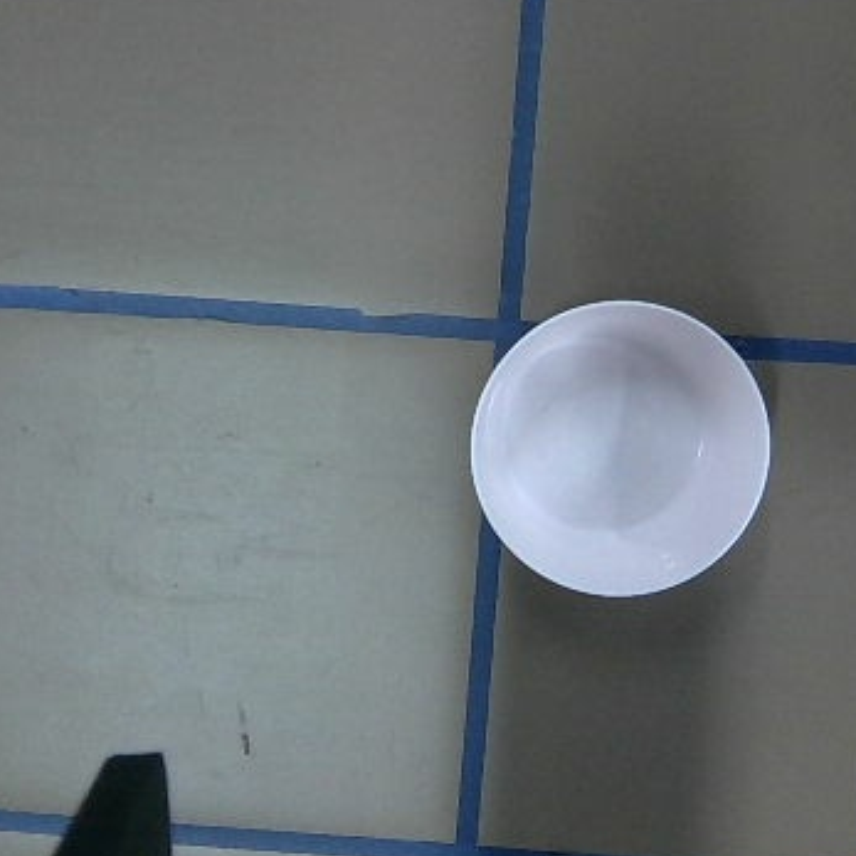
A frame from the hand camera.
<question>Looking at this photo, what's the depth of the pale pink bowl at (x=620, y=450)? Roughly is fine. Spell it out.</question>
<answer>four hundred ninety-eight millimetres</answer>
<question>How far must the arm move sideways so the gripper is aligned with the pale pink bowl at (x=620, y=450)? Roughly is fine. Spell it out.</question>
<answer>seventy-two millimetres right</answer>
